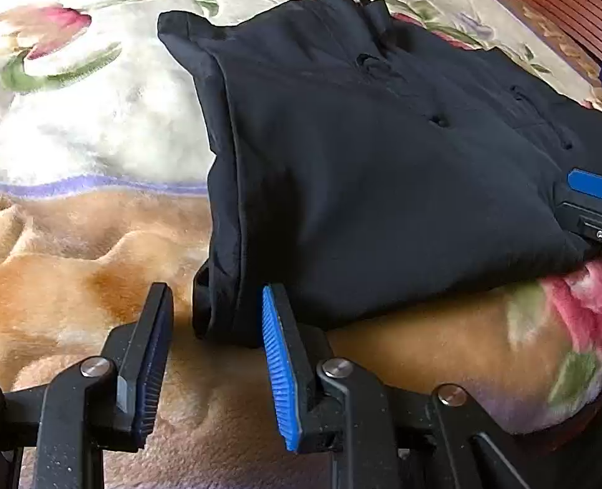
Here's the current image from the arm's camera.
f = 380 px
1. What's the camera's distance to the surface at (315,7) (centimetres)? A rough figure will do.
30
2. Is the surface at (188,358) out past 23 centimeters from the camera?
Nope
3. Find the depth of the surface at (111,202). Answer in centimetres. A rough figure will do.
17
